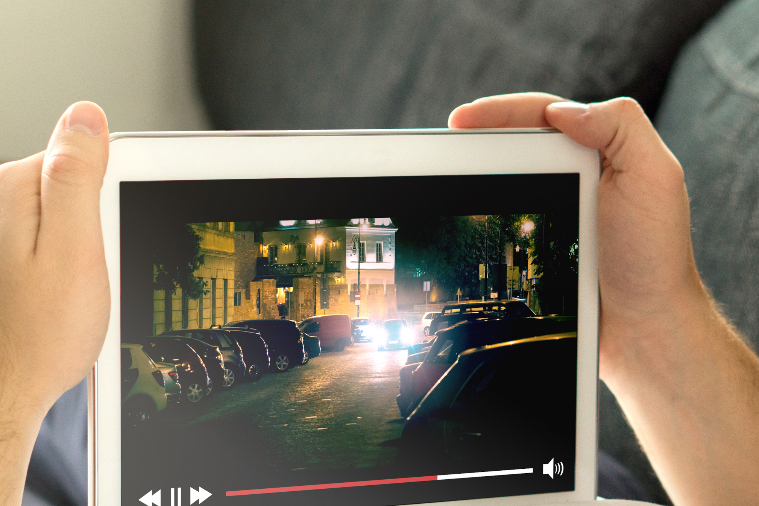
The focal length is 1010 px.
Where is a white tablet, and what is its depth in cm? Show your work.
Pixel: (337, 341)
Edges: (89, 421), (595, 253)
Size in pixels = √((595 - 89)² + (421 - 253)²) = 533 px
Real size ≈ 24.5 cm
Depth = focal length × real size / size in pixels = 1010 × 24.5 / 533 = 46.4 cm
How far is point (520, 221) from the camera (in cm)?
47.5
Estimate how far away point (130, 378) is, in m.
0.441
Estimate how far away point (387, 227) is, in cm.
46.1
